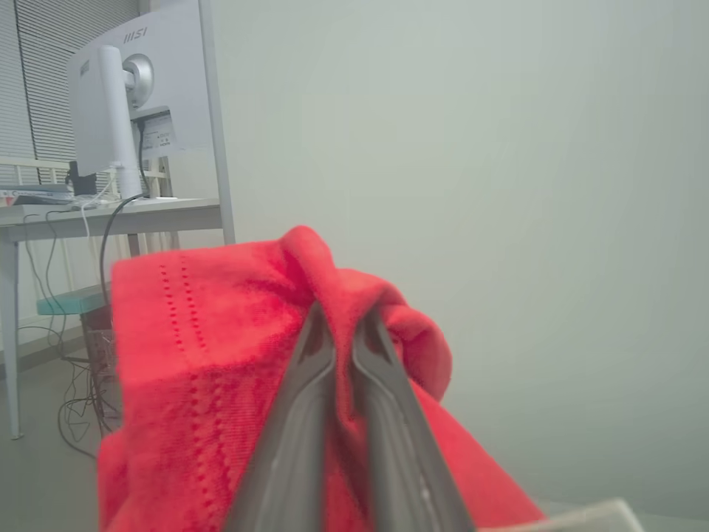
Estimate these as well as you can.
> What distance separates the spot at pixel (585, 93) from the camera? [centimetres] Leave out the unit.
56.3
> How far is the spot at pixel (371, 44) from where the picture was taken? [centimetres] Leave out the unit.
63.8
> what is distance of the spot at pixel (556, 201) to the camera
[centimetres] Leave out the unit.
59.2
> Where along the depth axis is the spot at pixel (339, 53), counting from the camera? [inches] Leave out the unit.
25.8
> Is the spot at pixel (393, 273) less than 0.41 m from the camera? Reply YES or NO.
NO
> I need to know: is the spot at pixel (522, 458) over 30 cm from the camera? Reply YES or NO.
YES
